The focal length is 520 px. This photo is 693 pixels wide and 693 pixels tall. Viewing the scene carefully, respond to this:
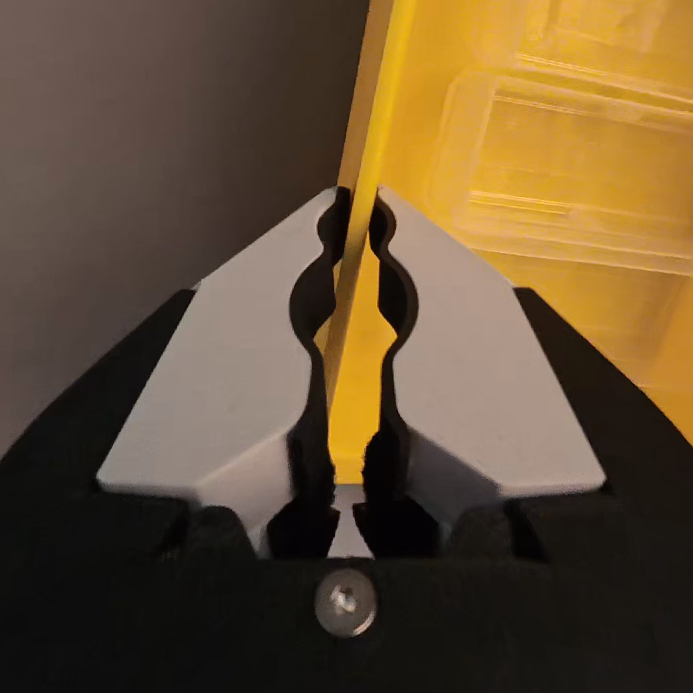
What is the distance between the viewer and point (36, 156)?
19.0 centimetres

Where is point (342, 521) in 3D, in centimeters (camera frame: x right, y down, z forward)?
(-0.2, 8.6, 30.7)

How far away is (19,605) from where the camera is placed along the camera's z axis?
0.201 feet

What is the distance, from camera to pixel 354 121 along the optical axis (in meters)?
0.15

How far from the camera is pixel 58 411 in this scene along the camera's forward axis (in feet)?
0.26

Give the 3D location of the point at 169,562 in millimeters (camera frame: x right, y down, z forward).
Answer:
(-18, 21, 61)

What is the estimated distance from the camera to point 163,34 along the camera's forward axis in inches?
6.80

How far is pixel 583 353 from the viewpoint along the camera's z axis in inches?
3.25

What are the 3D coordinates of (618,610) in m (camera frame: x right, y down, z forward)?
(0.026, 0.023, 0.055)

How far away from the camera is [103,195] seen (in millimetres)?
201

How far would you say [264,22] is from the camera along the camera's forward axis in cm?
17.5

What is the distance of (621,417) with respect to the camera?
0.245 ft
